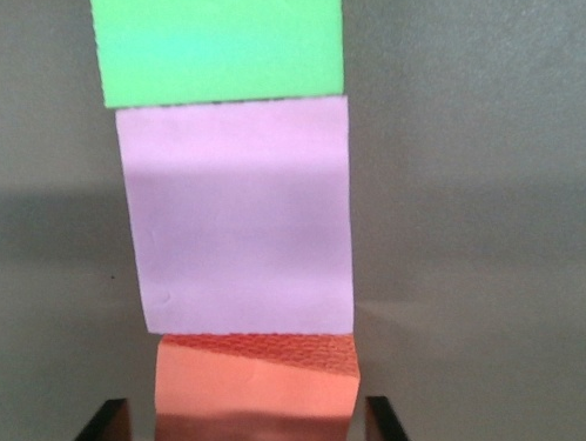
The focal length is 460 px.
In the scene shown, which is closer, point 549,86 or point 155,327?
point 155,327

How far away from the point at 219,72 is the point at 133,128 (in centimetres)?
2.7

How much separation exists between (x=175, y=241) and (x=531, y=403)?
0.541 ft

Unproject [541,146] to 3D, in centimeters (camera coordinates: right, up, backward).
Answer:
(8.9, 2.6, -16.7)

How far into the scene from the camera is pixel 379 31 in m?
0.161

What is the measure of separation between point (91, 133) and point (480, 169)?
0.485 feet

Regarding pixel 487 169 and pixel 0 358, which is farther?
pixel 0 358

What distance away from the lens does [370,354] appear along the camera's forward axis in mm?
189

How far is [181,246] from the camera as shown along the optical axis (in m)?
0.125

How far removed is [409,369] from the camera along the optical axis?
0.623 ft

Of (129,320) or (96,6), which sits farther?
(129,320)

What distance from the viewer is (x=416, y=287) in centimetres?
18.1

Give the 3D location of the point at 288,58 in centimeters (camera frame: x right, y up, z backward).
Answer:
(-0.1, 3.8, -10.9)

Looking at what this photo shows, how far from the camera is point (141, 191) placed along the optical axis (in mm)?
121

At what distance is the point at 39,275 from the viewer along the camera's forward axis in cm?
18.9

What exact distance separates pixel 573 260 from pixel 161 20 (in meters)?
0.166

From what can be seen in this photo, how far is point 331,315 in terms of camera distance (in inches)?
4.97

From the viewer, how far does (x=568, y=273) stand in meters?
0.177

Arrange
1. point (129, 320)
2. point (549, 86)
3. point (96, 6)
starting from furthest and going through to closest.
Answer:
1. point (129, 320)
2. point (549, 86)
3. point (96, 6)

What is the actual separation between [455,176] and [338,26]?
8.6 centimetres

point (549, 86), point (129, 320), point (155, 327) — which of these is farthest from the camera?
point (129, 320)

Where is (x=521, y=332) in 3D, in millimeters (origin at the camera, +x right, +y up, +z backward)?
(92, -45, -183)

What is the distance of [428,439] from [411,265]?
0.268 feet
